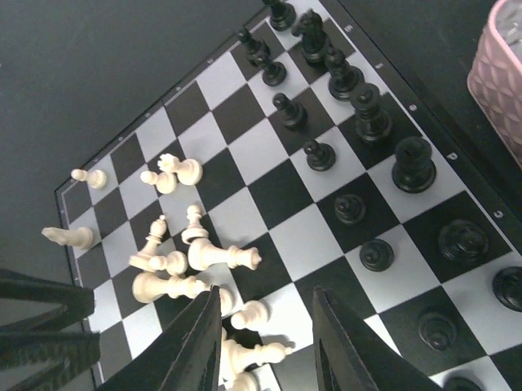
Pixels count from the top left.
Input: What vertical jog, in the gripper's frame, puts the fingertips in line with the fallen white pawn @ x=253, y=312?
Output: 5.8 centimeters down
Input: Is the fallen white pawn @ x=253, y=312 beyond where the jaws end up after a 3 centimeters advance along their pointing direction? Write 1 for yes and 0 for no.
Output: 1
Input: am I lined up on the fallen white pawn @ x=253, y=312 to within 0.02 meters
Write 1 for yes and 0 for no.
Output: 0
